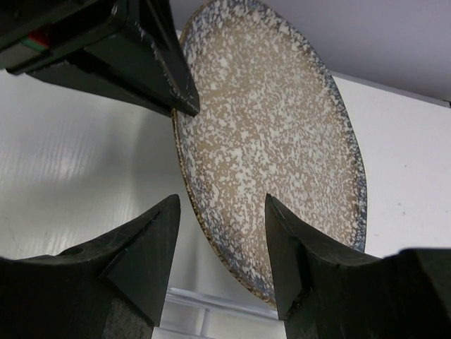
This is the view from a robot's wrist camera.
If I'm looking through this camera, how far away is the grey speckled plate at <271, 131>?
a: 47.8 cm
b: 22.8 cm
b: 22.8 cm

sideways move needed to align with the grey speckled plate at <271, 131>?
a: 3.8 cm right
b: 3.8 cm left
a: 3.8 cm right

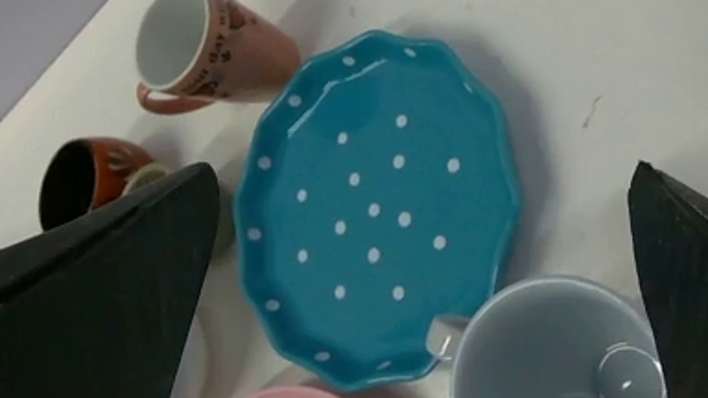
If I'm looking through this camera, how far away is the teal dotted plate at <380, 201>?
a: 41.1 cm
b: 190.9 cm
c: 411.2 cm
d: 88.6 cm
a: 41.1 cm

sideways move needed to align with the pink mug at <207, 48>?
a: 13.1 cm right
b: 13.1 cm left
b: 13.1 cm left

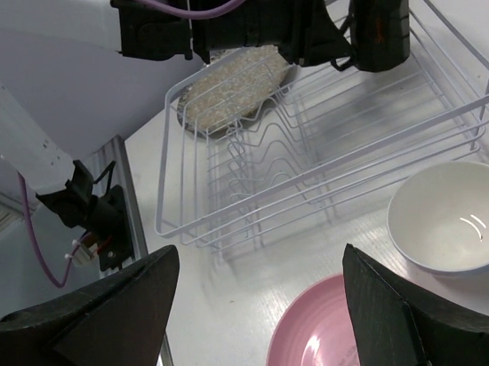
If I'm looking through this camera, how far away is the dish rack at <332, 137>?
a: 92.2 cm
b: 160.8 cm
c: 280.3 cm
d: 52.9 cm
d: 52.9 cm

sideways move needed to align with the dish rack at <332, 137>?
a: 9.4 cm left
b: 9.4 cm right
b: 9.4 cm right

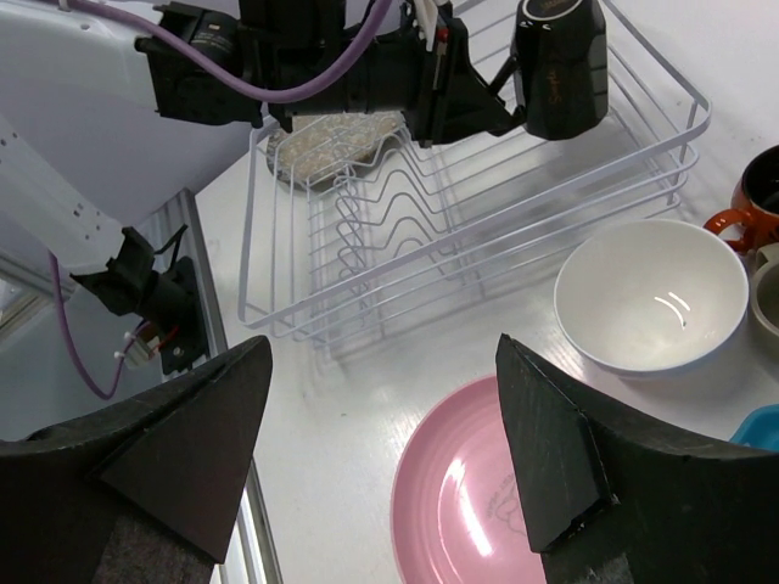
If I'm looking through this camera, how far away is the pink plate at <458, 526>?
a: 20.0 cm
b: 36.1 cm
b: 36.1 cm

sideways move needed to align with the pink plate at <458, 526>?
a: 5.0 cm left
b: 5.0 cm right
b: 5.0 cm right

